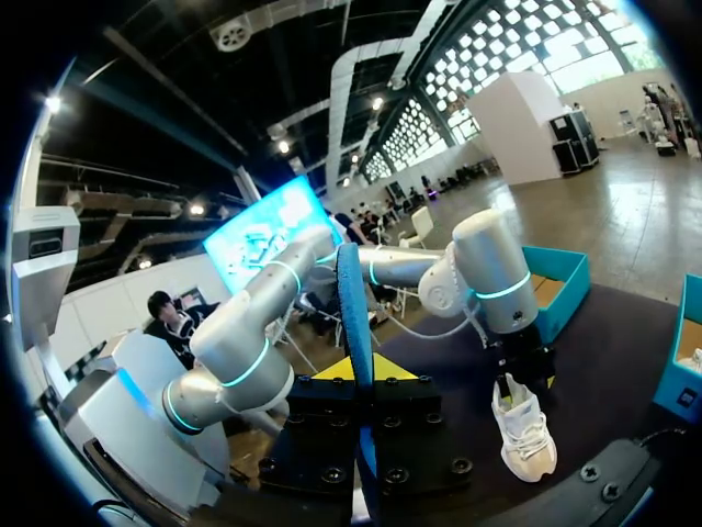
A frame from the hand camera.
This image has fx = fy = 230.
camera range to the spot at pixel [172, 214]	4.0 m
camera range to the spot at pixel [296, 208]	1.7 m
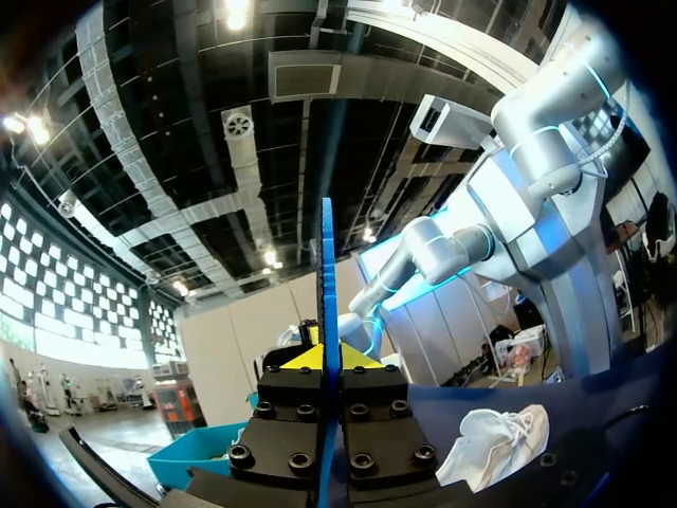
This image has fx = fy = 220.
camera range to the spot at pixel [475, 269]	0.7 m
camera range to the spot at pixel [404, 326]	2.3 m
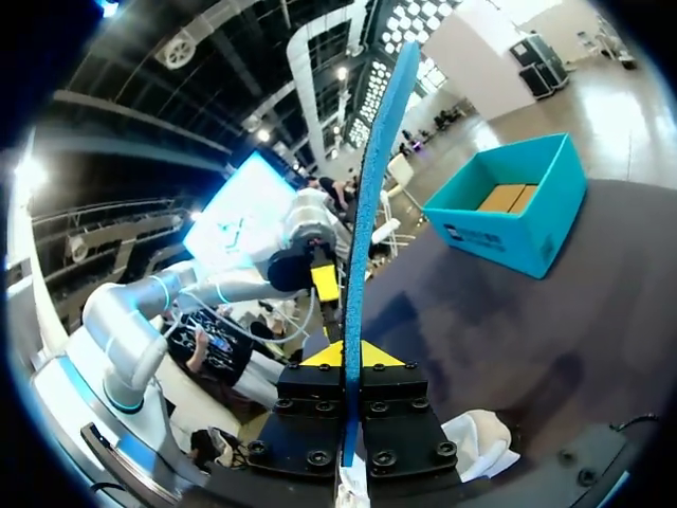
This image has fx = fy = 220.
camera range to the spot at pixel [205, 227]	1.5 m
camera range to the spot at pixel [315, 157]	7.1 m
